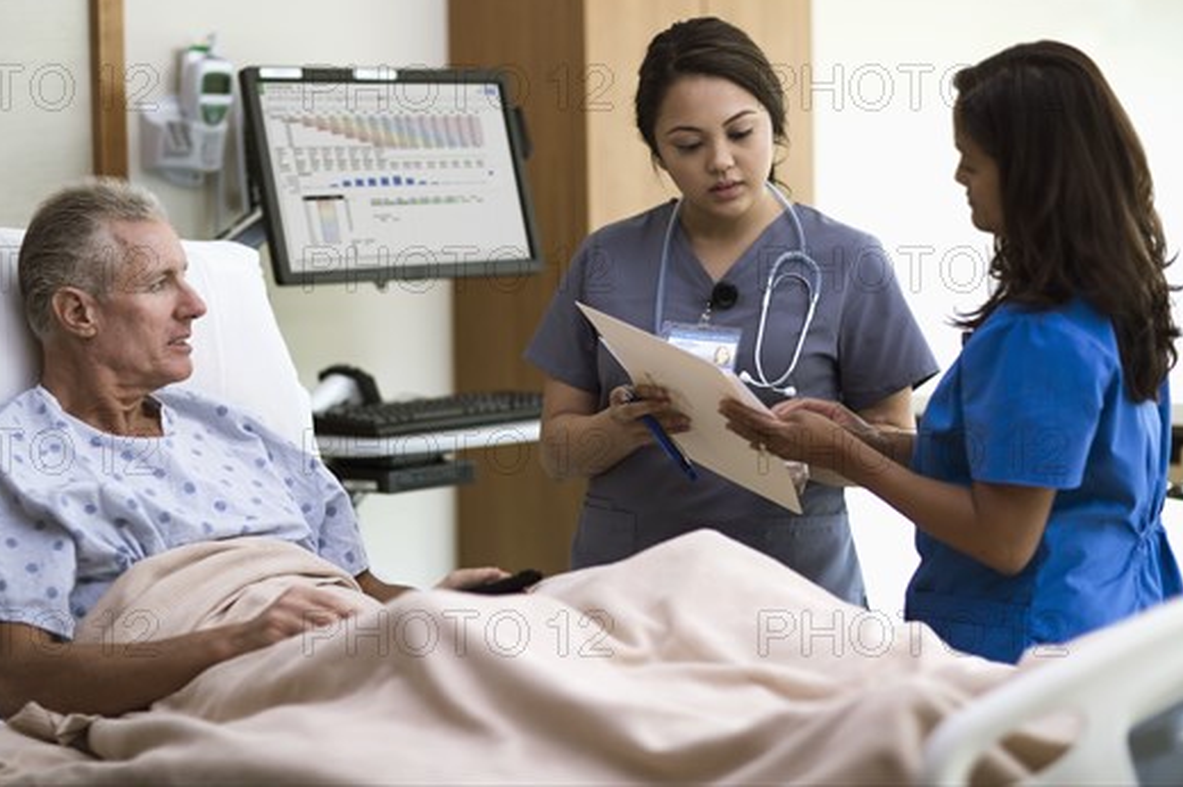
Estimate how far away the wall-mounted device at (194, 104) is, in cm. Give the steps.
Edges: (209, 40), (179, 185)
Real size ~ 28.2 cm
Apparent size = sqrt((209 - 179)**2 + (185 - 40)**2) = 148 px
Focal length ~ 1900 px
Distance = focal length * real size / apparent size = 1900 * 28.2 / 148 = 362.0 cm
